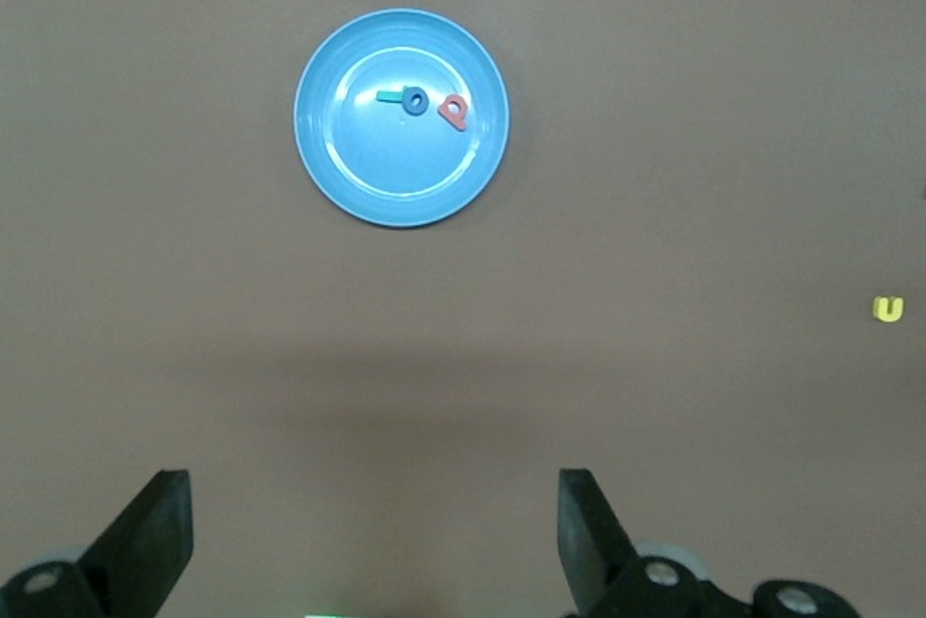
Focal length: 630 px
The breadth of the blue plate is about 198 millimeters.
